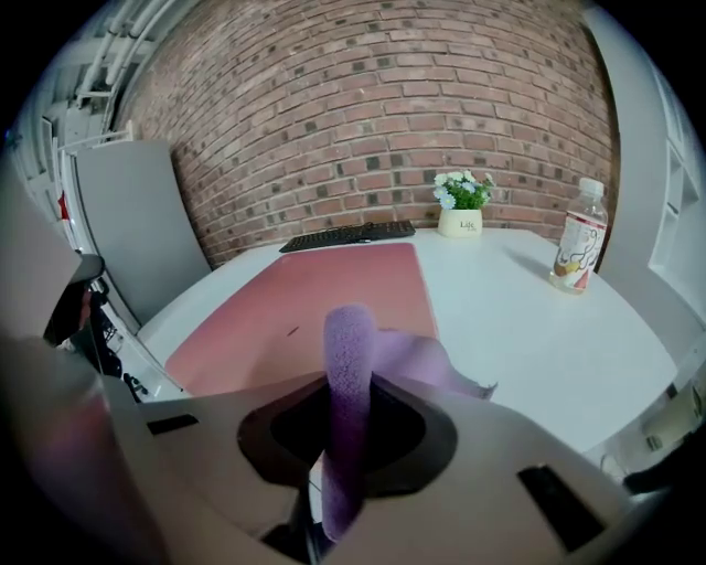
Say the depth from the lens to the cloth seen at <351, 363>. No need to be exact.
89mm.
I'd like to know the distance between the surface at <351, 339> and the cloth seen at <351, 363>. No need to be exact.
14mm.
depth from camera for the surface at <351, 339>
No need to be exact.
92mm.
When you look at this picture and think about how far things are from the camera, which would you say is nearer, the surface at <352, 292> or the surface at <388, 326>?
The surface at <388, 326>.
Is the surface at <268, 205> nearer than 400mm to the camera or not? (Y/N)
N.
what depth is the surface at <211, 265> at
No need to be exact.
867mm.
